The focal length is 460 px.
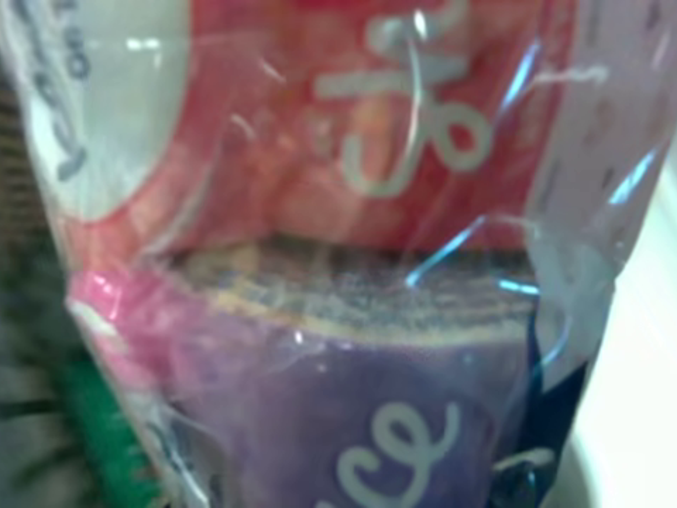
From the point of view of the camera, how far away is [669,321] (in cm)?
31.7

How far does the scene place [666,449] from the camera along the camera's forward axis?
327 millimetres

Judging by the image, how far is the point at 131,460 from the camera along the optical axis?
1.102 feet

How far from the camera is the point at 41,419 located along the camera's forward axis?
32.9cm

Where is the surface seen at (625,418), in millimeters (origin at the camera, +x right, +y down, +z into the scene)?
(222, 127, 346)

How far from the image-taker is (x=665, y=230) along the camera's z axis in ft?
1.064

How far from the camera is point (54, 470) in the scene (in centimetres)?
31.7

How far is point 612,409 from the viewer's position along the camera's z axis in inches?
13.79

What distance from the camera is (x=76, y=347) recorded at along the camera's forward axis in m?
0.370

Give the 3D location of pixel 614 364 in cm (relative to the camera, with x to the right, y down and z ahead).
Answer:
(21.0, 8.4, 34.0)

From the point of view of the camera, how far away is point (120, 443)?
0.338 m
